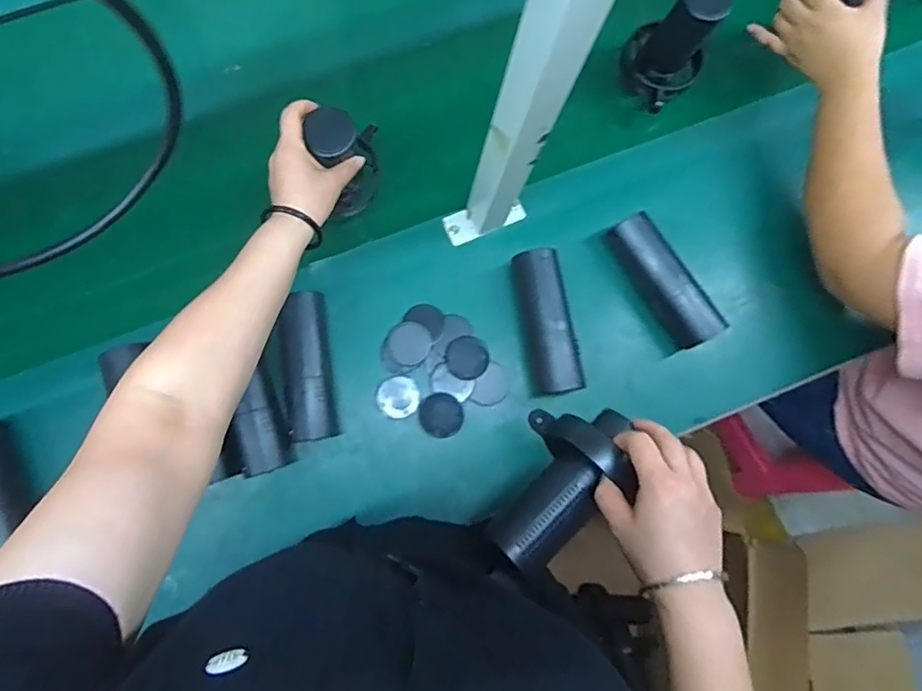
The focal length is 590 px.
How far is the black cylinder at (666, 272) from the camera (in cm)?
68.4
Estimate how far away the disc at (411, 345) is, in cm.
68.9
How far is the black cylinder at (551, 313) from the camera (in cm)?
67.4
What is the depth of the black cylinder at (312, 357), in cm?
67.1
